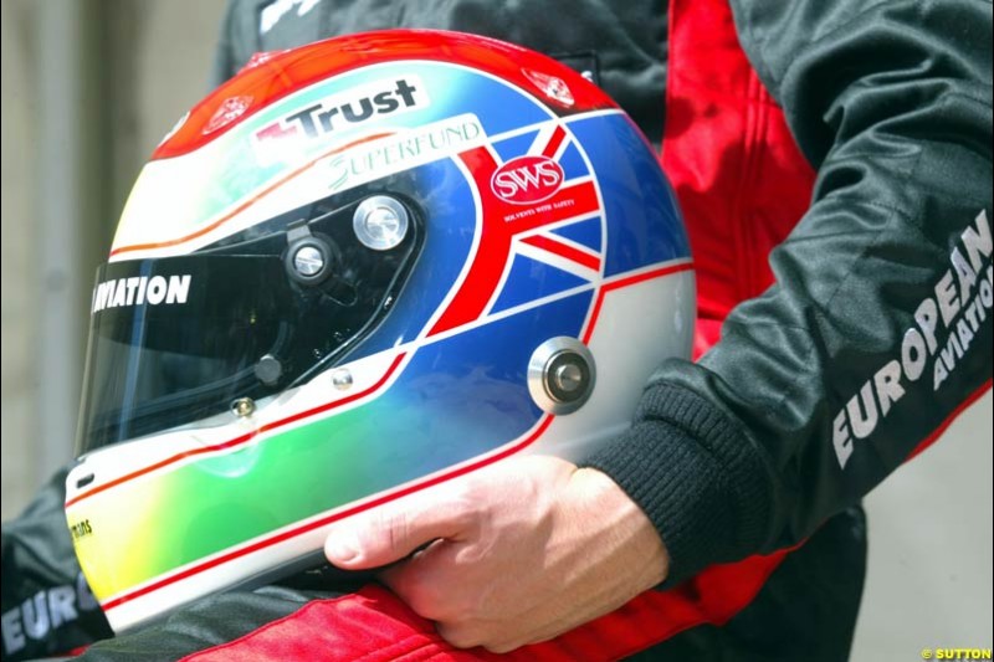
What size is the ribbed cuff along its longest edge?
=> About 3.5 in
What's the camera depth reading for the ribbed cuff?
=> About 40.7 in
If you stretched a string from the ribbed cuff located at (x=690, y=478) straight to the helmet visor located at (x=182, y=343), how long would it be?
=> About 10.2 in
